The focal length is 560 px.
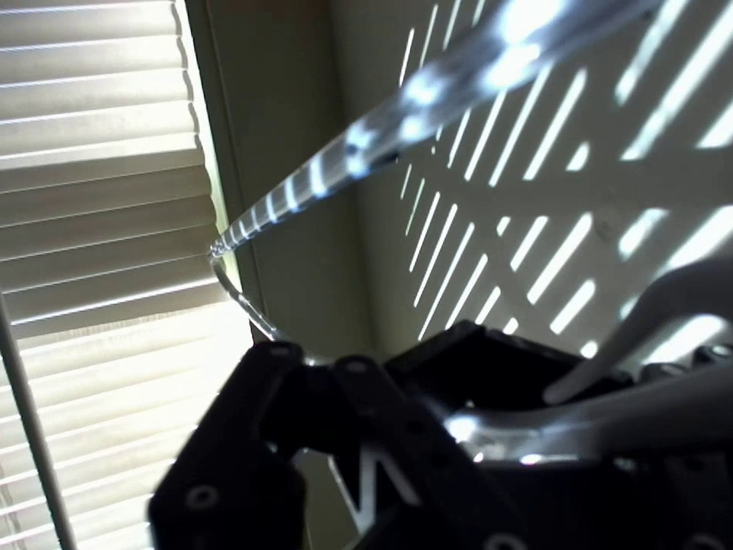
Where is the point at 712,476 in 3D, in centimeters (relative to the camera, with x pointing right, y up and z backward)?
(5.1, -3.0, -8.4)

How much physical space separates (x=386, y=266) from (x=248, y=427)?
0.309 meters

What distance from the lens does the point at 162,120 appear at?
15.37 inches

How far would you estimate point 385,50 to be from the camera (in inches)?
13.26

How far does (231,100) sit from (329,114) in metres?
0.070

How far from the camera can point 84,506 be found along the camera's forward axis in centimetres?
40.1

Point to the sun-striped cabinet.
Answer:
(556, 190)

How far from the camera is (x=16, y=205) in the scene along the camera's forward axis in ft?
1.193

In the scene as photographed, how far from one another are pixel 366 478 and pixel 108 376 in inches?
13.20

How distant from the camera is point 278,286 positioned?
41.8 cm

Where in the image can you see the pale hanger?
(357,150)

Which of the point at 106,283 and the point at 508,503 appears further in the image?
the point at 106,283

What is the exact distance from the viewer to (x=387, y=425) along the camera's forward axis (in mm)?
106

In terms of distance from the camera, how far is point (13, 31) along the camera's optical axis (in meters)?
0.355

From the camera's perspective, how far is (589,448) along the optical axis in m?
0.092

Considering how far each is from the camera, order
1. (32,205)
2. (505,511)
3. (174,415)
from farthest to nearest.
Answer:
(174,415)
(32,205)
(505,511)

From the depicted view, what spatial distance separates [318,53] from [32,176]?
210 mm

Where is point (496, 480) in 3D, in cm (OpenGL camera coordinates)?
(2.0, -3.1, -8.5)

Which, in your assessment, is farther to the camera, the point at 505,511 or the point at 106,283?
the point at 106,283
